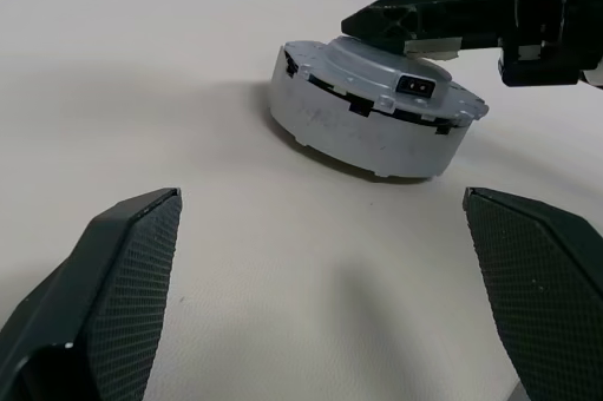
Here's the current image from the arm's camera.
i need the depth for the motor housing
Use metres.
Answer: Approx. 0.194 m
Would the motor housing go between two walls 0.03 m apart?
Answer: No
